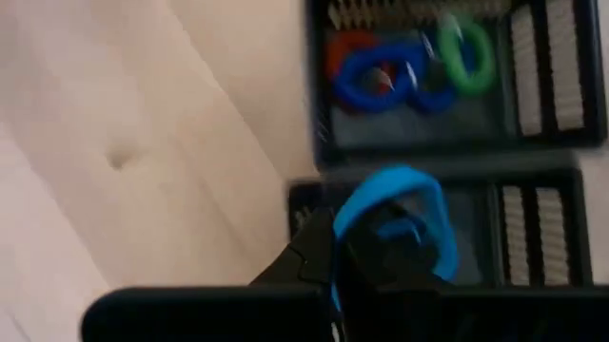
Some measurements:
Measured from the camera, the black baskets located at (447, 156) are 7 in away.
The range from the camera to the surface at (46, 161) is 8 in.
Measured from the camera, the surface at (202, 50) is 8 in away.
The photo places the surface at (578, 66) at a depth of 7 in.
